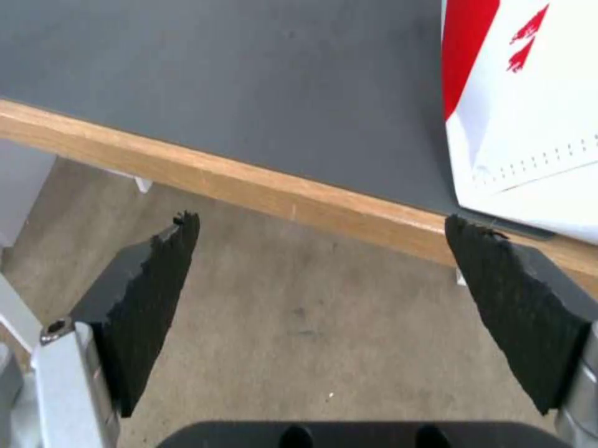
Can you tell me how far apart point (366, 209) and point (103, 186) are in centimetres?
129.3

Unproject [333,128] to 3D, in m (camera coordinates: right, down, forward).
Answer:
(0.026, -0.059, 0.243)

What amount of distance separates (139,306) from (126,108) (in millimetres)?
215

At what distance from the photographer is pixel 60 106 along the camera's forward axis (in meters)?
0.250

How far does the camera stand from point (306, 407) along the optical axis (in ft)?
2.739

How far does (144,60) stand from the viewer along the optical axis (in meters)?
0.291

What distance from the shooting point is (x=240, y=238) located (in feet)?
3.712

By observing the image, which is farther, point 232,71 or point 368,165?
point 232,71

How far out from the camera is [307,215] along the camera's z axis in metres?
0.217

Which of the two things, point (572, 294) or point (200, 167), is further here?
point (200, 167)

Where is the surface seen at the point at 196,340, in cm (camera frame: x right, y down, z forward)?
(-31.2, 25.5, 91.2)

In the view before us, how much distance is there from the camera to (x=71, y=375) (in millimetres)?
62

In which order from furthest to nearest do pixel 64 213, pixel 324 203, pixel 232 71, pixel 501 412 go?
1. pixel 64 213
2. pixel 501 412
3. pixel 232 71
4. pixel 324 203

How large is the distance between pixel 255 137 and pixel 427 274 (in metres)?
0.995

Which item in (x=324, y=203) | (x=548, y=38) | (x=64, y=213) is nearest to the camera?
(x=548, y=38)

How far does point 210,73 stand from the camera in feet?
0.921

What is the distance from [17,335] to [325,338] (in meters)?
0.816

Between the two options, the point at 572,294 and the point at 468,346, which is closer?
the point at 572,294

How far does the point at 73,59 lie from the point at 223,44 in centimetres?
14.1

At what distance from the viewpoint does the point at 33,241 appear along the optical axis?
1.053 m

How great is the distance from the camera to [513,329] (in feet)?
0.300

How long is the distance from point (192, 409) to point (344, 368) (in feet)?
1.416

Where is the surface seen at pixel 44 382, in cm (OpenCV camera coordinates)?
(-5.2, 2.3, 6.1)
